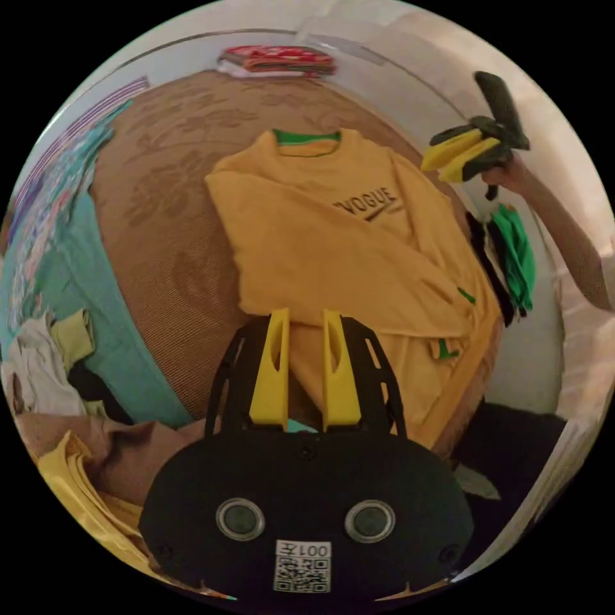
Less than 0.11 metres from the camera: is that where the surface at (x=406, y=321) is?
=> no
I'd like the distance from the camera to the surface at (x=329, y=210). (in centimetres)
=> 26.2 centimetres
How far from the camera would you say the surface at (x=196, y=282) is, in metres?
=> 0.202 metres
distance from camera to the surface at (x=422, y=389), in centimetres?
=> 25.4 centimetres
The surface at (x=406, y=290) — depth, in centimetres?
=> 27.4 centimetres
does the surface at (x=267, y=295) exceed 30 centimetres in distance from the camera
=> no
